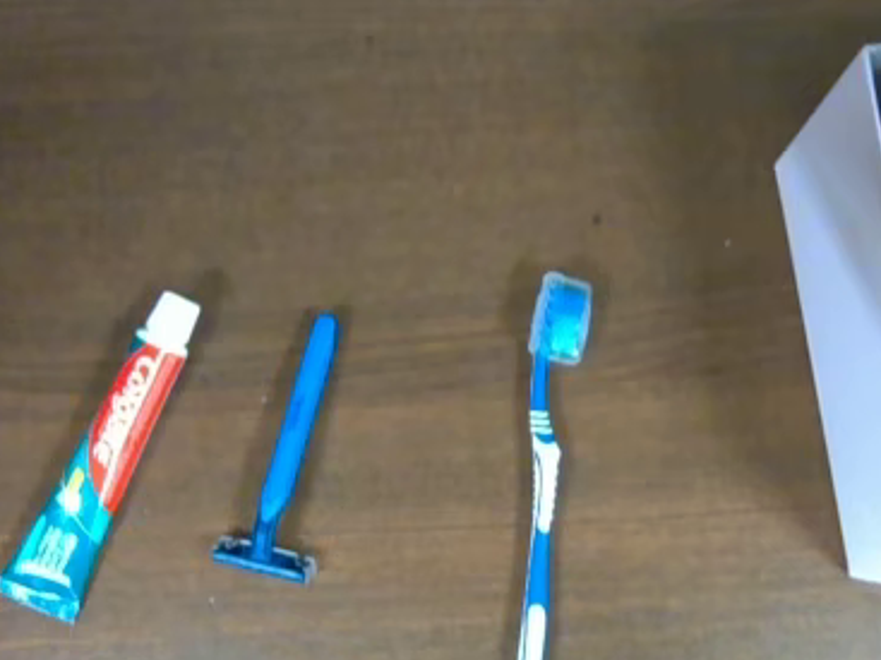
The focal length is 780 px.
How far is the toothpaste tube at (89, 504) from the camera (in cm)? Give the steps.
True size ≈ 14.1 cm
Opposite edges: (30, 609), (200, 311)
Apparent size = sqrt((200 - 30)^2 + (609 - 311)^2) = 343 px
Distance = focal length * true size / apparent size = 780 * 14.1 / 343 = 32.1 cm
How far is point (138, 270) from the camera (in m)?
0.35
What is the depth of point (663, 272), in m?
0.35
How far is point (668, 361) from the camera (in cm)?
34.7
